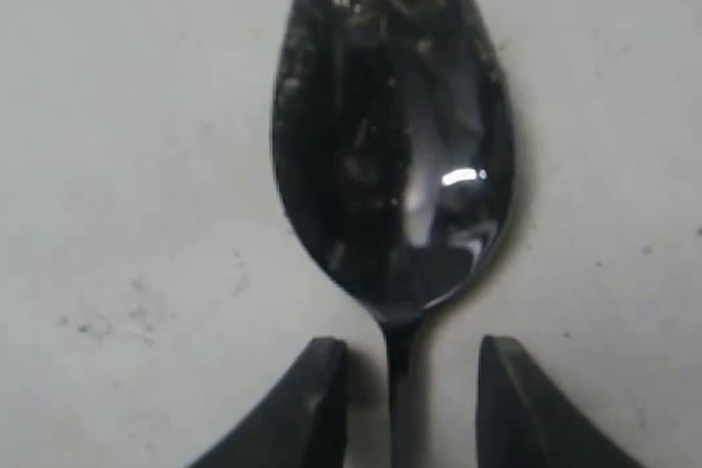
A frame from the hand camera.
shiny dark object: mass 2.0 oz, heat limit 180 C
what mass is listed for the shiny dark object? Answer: 2.0 oz
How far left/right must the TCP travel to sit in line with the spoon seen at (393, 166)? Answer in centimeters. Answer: left 0.3 cm
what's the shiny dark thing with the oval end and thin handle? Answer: a spoon
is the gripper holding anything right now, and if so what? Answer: nothing, fingers are open
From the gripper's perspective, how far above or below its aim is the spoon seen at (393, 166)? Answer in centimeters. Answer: up 4.1 cm
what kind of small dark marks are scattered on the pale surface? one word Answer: specks
